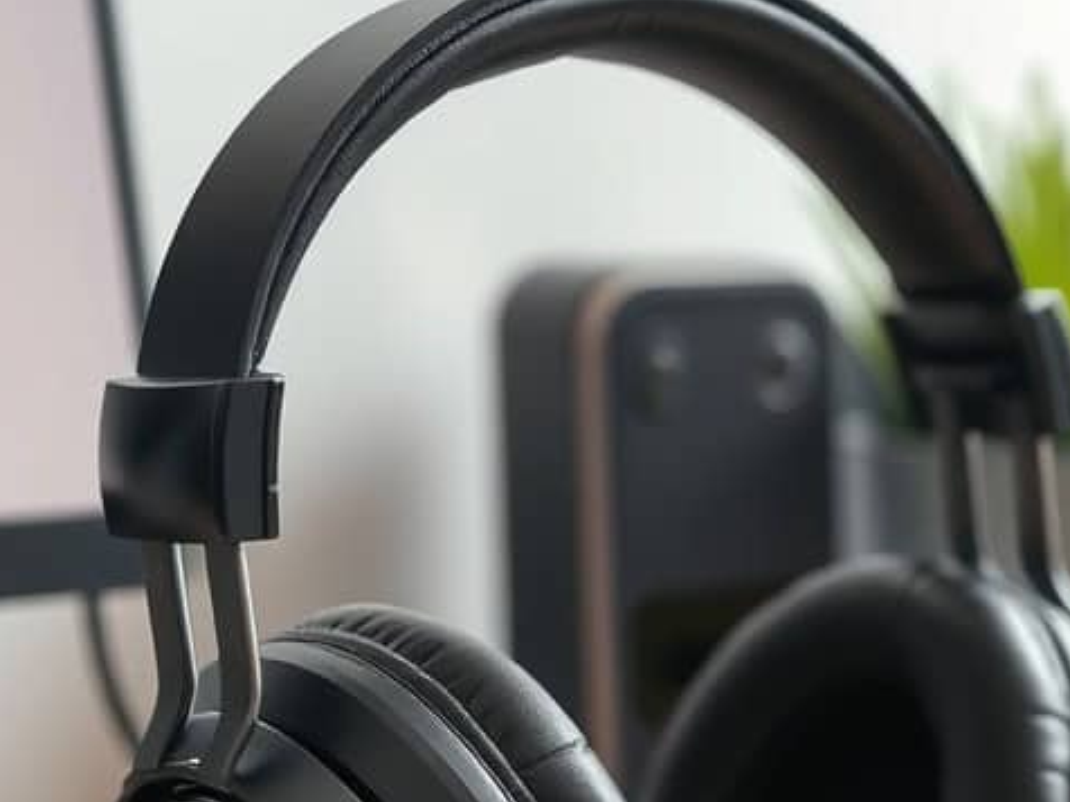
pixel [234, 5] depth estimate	97.8 cm
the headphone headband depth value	61.3 cm
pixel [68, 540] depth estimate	81.0 cm
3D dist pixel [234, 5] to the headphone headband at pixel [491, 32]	37.4 cm
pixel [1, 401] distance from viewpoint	80.6 cm
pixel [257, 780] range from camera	60.2 cm
